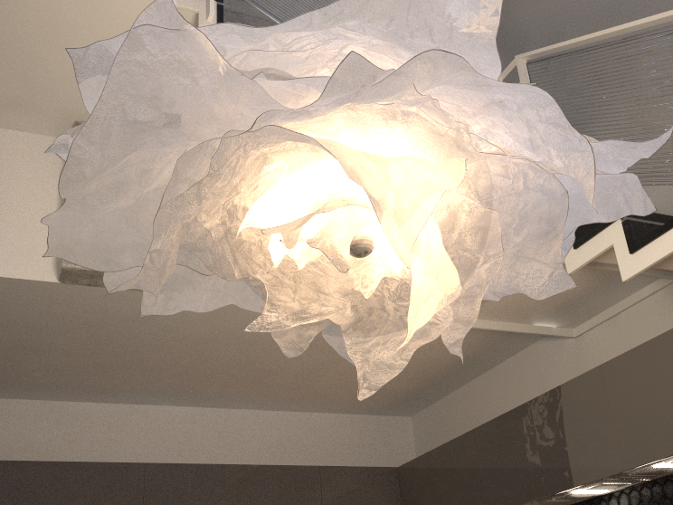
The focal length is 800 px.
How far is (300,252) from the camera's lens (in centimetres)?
155

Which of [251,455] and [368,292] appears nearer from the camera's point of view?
[368,292]

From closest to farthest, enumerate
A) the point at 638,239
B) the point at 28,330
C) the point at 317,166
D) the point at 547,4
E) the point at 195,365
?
the point at 317,166 < the point at 638,239 < the point at 28,330 < the point at 195,365 < the point at 547,4

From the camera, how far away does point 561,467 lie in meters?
4.15

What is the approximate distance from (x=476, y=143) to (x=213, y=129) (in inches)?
18.6

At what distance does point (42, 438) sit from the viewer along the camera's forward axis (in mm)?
5259

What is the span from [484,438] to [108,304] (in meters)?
2.35

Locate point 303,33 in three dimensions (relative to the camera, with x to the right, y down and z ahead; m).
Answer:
(-0.05, -0.35, 1.29)

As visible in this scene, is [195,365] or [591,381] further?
[195,365]

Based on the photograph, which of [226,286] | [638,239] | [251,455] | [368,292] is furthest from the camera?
[251,455]

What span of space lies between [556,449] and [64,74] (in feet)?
10.1

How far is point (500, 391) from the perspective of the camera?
5.34 m

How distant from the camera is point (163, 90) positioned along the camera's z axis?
3.84 ft

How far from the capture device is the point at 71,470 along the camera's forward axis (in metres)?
4.90

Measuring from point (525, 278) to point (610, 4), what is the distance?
12.4 ft

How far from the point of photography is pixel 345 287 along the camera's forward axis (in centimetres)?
163

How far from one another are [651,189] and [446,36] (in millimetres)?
3439

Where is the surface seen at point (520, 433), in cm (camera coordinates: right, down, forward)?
(104, 103, 450)

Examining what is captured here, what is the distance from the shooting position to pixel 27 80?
3765 millimetres

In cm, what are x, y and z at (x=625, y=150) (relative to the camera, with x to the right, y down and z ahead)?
(50, -17, 137)

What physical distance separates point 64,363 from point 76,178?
3.86 m

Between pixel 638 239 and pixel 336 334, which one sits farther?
pixel 638 239

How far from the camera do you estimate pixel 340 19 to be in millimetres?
1073
